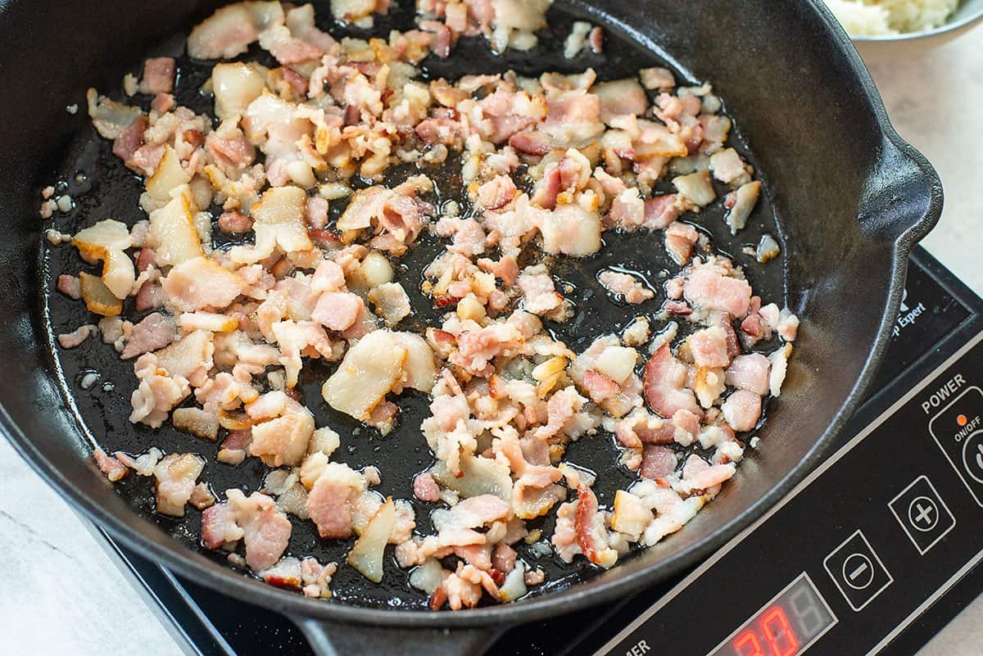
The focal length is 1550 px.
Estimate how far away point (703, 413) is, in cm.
52.6
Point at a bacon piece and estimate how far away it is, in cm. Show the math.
Pixel: (201, 285)
Endpoints: (160, 282), (244, 286)
Size in pixels = sqrt((244 - 160)^2 + (286 - 282)^2) = 84 px
Real size ≈ 2.8 cm
Depth = focal length * real size / size in pixels = 1550 * 2.8 / 84 = 51.7 cm
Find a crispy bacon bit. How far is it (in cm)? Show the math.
Pixel: (668, 384)
Endpoints: (655, 350), (675, 413)
Size in pixels = sqrt((675 - 655)^2 + (413 - 350)^2) = 66 px
Real size ≈ 2.2 cm
Depth = focal length * real size / size in pixels = 1550 * 2.2 / 66 = 51.7 cm
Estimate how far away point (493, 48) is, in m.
0.60
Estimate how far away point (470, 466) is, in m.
0.51
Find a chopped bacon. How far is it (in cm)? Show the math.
Pixel: (247, 527)
Endpoints: (205, 511), (287, 542)
Size in pixels = sqrt((287 - 205)^2 + (542 - 511)^2) = 88 px
Real size ≈ 2.8 cm
Depth = focal length * real size / size in pixels = 1550 * 2.8 / 88 = 49.3 cm
